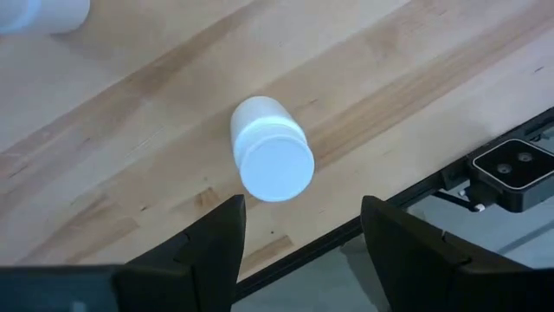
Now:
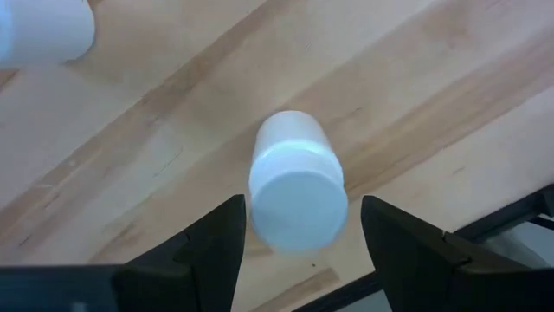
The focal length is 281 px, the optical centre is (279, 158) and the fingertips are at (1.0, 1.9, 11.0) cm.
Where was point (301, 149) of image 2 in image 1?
[279, 123]
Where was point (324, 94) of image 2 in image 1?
[289, 85]
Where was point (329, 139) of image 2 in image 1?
[295, 120]
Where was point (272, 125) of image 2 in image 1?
[248, 106]
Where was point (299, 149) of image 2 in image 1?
[277, 123]
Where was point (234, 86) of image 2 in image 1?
[214, 72]
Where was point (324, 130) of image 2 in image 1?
[290, 114]
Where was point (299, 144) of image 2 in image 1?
[276, 119]
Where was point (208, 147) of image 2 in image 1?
[187, 124]
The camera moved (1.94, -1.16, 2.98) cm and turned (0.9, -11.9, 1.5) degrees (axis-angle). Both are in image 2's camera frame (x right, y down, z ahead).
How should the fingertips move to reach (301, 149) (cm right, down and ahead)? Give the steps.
Match in image 1: (279, 123)
Lens distortion: small
Corrected for the turn = (279, 123) rotated by (-0.9, 11.9, -1.5) degrees = (337, 126)
Shift in x = 337 - 301 = 36 px
Pixels from centre = 337 - 279 = 58 px
Depth = (focal length × move right - pixels from centre × move ahead) / shift = (281 × 1.94 - 58 × 2.98) / 36 = (545.14 - 172.84) / 36 = 372.3 / 36 = 10.3 cm
Right of the camera = (x - centre x) × depth / focal length = (301 - 279) × 10.3 / 281 = 0.8 cm
Down from the camera = (y - centre y) × depth / focal length = (149 - 158) × 10.3 / 281 = -0.3 cm
From the fingertips = (right, down, depth) - fingertips = (0.8, -0.3, 10.3) - (1.0, 1.9, 11.0) = (-0.2, -2.2, -0.7) cm
Between the fingers? no
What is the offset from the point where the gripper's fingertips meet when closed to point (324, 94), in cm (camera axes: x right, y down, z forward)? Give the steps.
Match in image 1: (289, 85)
Lens distortion: small
Corrected for the turn = (289, 85) rotated by (-0.9, 11.9, -1.5) degrees = (347, 87)
Shift in x = 347 - 324 = 23 px
Pixels from centre = 347 - 279 = 68 px
Depth = (focal length × move right - pixels from centre × move ahead) / shift = (281 × 1.94 - 68 × 2.98) / 23 = (545.14 - 202.64) / 23 = 342.5 / 23 = 14.9 cm
Right of the camera = (x - centre x) × depth / focal length = (324 - 279) × 14.9 / 281 = 2.4 cm
Down from the camera = (y - centre y) × depth / focal length = (94 - 158) × 14.9 / 281 = -3.4 cm
From the fingertips = (right, down, depth) - fingertips = (2.4, -3.4, 14.9) - (1.0, 1.9, 11.0) = (1.4, -5.3, 3.9) cm
Between the fingers? no
